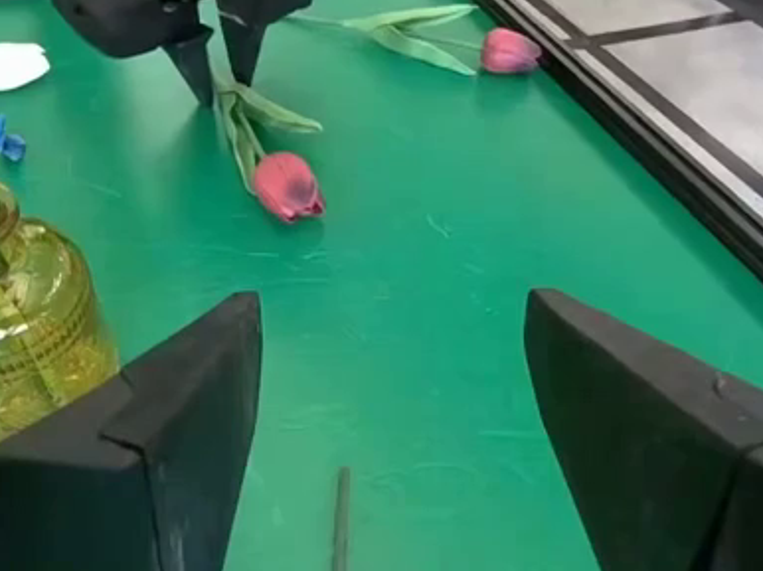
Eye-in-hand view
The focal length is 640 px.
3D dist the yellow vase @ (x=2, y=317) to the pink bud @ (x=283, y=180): 18.8 centimeters
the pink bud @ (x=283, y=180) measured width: 3.6 centimeters
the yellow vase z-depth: 21.8 centimeters
